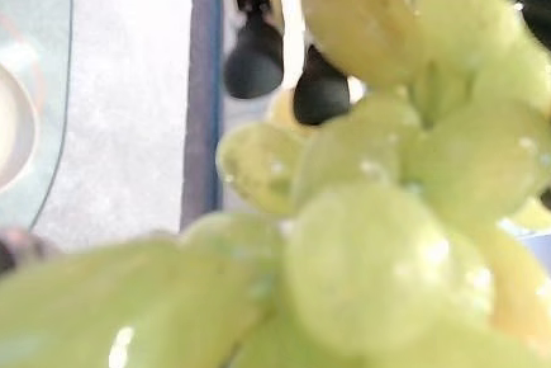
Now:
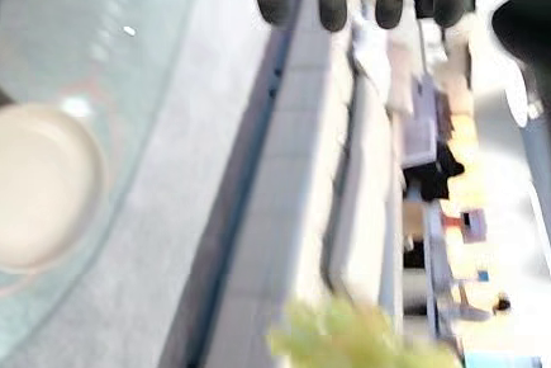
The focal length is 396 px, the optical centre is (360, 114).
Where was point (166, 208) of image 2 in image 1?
[139, 127]
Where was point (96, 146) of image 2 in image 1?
[5, 69]
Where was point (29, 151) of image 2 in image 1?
out of view
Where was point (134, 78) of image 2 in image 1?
out of view
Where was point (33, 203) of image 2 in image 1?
out of view
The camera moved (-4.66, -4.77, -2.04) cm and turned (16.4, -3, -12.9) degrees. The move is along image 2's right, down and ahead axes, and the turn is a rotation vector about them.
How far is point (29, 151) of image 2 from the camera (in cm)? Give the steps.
Same point in image 1: out of view, so can't triangulate
Estimated depth ~ 45.4 cm
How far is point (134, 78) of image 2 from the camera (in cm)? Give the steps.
Same point in image 1: out of view, so can't triangulate
Estimated depth ~ 65.9 cm
